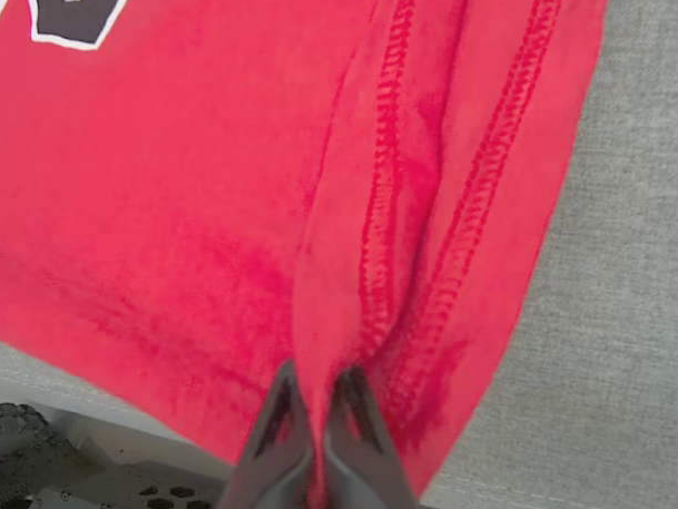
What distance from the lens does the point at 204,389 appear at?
153 mm

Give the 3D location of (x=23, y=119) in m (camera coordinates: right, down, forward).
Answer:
(-0.104, -0.045, 0.178)

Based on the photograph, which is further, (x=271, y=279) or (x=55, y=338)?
(x=55, y=338)

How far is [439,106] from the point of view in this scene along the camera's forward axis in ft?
0.436

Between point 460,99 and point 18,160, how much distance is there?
0.141m

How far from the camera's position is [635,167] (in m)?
0.140

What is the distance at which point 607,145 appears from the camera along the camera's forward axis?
142 mm

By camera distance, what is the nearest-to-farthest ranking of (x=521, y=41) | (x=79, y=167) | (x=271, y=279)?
(x=521, y=41) → (x=271, y=279) → (x=79, y=167)

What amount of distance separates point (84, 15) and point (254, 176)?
0.272ft

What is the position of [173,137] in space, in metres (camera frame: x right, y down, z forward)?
(-0.049, -0.035, 0.163)

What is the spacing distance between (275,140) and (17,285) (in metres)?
0.100

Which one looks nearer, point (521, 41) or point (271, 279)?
point (521, 41)

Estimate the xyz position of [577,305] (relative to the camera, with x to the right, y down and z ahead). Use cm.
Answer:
(6.1, 1.3, 14.4)

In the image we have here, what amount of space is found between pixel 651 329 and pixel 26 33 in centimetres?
20.9

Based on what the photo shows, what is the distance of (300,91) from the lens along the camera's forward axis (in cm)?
15.2

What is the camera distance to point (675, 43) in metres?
0.137

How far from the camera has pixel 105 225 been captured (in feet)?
0.546

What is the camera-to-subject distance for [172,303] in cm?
15.9

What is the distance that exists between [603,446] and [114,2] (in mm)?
192

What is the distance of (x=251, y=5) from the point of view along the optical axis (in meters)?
0.157

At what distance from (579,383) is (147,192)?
13.2cm

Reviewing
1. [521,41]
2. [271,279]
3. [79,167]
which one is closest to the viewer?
[521,41]

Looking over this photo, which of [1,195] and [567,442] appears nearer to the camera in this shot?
[567,442]
